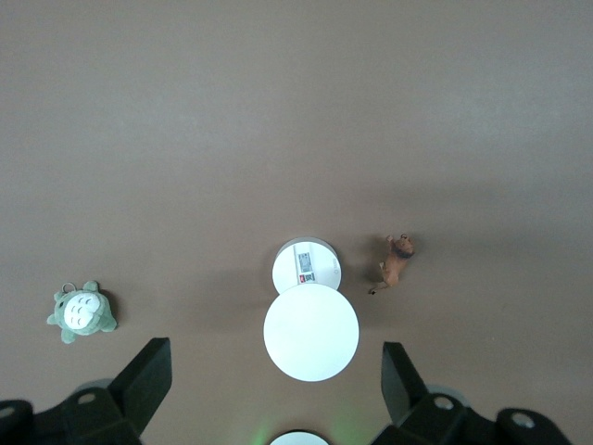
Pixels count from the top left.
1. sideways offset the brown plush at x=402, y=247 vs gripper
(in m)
0.173 meters right
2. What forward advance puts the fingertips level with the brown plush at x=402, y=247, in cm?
About 40.4 centimeters
